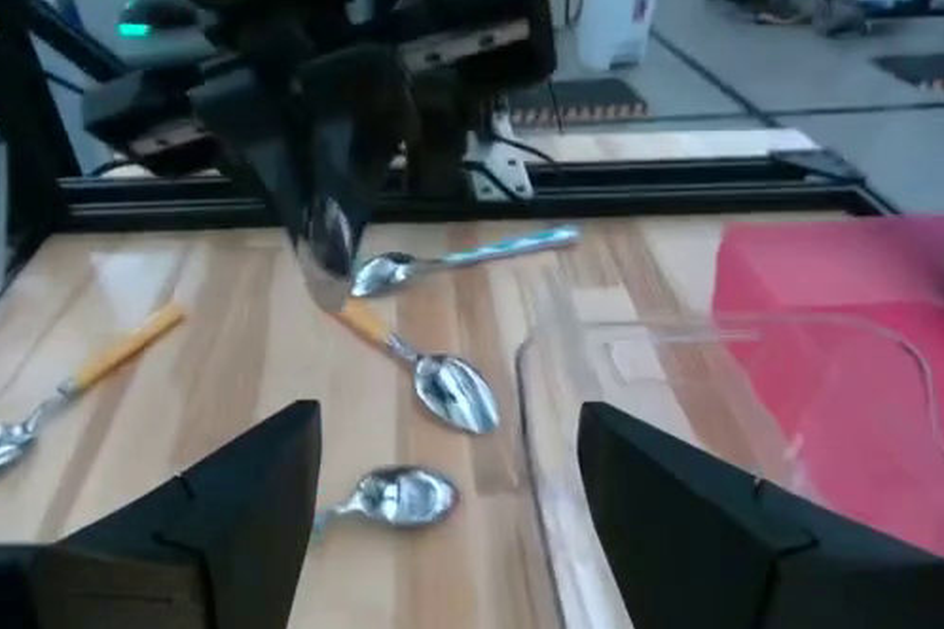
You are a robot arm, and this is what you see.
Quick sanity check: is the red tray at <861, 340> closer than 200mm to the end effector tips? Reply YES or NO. NO
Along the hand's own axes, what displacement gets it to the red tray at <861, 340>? 306mm right, 100mm down and 288mm forward
